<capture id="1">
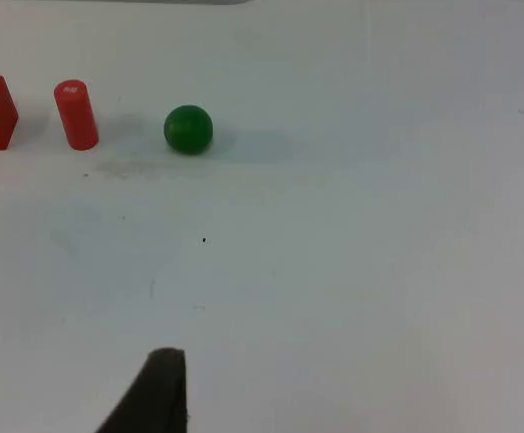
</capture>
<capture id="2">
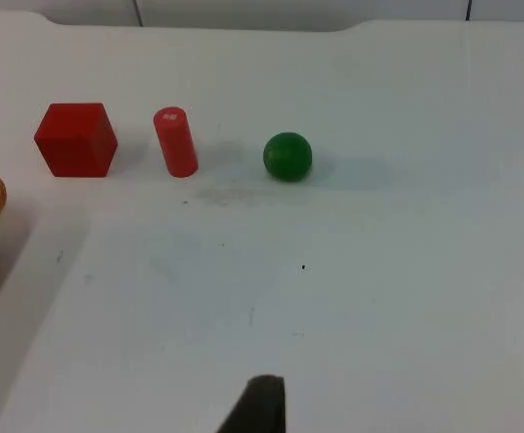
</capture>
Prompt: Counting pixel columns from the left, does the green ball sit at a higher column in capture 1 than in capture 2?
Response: No.

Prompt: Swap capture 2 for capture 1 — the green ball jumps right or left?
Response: Left.

